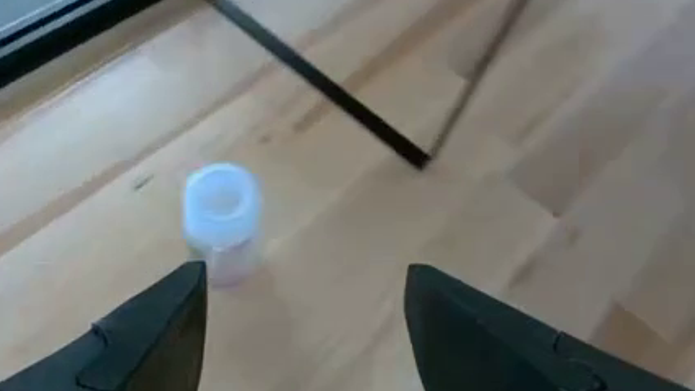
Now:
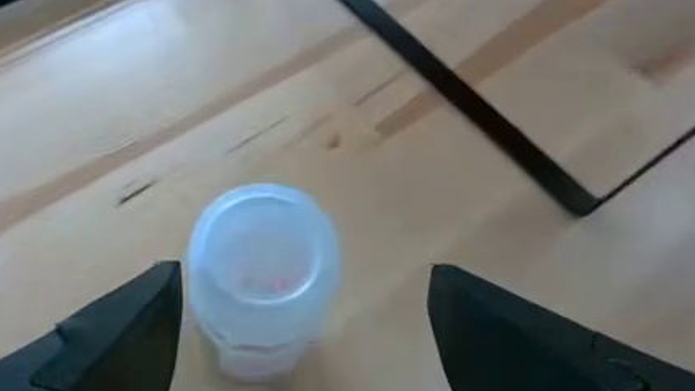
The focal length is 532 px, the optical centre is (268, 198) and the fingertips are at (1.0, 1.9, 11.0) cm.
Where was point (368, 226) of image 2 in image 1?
[291, 188]
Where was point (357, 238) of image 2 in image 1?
[284, 195]
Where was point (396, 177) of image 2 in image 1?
[306, 156]
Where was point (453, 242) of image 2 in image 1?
[343, 192]
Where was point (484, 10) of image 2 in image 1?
[360, 42]
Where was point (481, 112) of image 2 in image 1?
[358, 110]
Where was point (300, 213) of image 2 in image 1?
[239, 177]
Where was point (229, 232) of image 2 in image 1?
[199, 191]
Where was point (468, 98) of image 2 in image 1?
[349, 102]
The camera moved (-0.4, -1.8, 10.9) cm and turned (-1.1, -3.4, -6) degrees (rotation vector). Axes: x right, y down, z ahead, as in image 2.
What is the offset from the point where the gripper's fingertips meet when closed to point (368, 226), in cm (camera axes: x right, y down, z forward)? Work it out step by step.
Same point in image 1: (291, 188)
Lens distortion: small
Corrected for the turn = (291, 188) rotated by (1.1, 3.4, 6) degrees = (324, 182)
Shift in x = 324 - 368 = -44 px
Pixels from centre = 324 - 268 = 56 px
Depth = (focal length · move right - pixels from centre · move ahead) / shift = (532 · (-0.4) - 56 · 10.9) / (-44) = (-212.8 - 610.4) / (-44) = -823.2 / (-44) = 18.7 cm
Right of the camera = (x - centre x) · depth / focal length = (368 - 268) · 18.7 / 532 = 3.5 cm
Down from the camera = (y - centre y) · depth / focal length = (226 - 198) · 18.7 / 532 = 1.0 cm
From the fingertips = (right, down, depth) - fingertips = (3.5, 1.0, 18.7) - (1.0, 1.9, 11.0) = (2.5, -0.9, 7.7) cm
Between the fingers? no
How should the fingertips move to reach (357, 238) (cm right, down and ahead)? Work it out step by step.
Same point in image 1: (284, 195)
Lens distortion: small
Corrected for the turn = (284, 195) rotated by (1.1, 3.4, 6) degrees = (316, 188)
Shift in y = 188 - 238 = -50 px
Pixels from centre = 188 - 198 = -10 px
Depth = (focal length · move down - pixels from centre · move ahead) / shift = (532 · (-1.8) - (-10) · 10.9) / (-50) = (-957.6 - (-109)) / (-50) = -848.6 / (-50) = 17.0 cm
Right of the camera = (x - centre x) · depth / focal length = (357 - 268) · 17.0 / 532 = 2.8 cm
Down from the camera = (y - centre y) · depth / focal length = (238 - 198) · 17.0 / 532 = 1.3 cm
From the fingertips = (right, down, depth) - fingertips = (2.8, 1.3, 17.0) - (1.0, 1.9, 11.0) = (1.8, -0.6, 6.0) cm
Between the fingers? no
